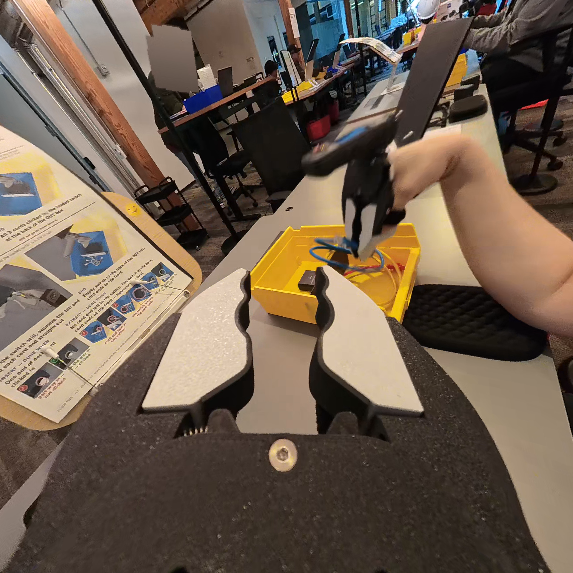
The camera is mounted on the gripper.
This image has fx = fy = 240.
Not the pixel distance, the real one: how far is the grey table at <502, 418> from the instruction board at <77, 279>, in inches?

24.0

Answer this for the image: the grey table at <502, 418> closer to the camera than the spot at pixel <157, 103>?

Yes.

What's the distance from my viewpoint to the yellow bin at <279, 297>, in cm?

45.6

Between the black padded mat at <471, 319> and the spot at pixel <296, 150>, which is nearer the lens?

black padded mat at <471, 319>

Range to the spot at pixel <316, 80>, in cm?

416.3

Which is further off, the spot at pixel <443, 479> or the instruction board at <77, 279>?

instruction board at <77, 279>

